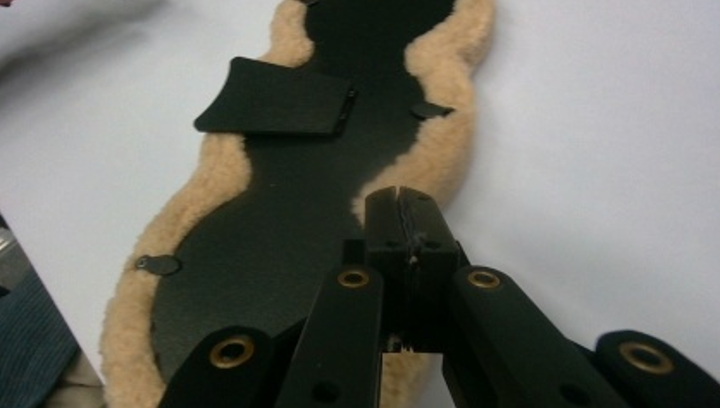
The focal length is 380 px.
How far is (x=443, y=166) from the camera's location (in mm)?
149

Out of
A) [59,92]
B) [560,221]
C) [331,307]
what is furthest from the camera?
[59,92]

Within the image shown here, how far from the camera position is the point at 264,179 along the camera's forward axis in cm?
16.5

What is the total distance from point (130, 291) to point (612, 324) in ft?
0.600

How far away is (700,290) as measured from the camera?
13.5 centimetres

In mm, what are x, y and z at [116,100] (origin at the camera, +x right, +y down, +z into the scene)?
(-171, -73, 261)

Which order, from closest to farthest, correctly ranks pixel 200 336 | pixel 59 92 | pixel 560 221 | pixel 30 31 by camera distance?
pixel 200 336
pixel 560 221
pixel 59 92
pixel 30 31

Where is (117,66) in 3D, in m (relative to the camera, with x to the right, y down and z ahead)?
(-0.185, -0.105, 0.283)

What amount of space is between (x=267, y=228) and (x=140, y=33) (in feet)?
0.826

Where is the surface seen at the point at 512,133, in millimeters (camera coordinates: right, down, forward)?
(75, -35, 184)

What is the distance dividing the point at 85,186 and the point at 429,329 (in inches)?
9.16

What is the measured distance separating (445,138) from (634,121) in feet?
0.320

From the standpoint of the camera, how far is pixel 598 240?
151mm

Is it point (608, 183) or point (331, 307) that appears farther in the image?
point (608, 183)

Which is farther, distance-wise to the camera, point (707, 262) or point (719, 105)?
point (719, 105)

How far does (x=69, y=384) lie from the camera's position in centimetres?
23.2

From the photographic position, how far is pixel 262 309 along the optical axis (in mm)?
129

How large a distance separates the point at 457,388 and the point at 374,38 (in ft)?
0.580

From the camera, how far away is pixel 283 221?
0.154m

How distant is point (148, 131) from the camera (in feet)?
0.778

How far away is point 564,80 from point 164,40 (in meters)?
0.282

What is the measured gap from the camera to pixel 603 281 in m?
0.142

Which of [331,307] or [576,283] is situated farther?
[576,283]
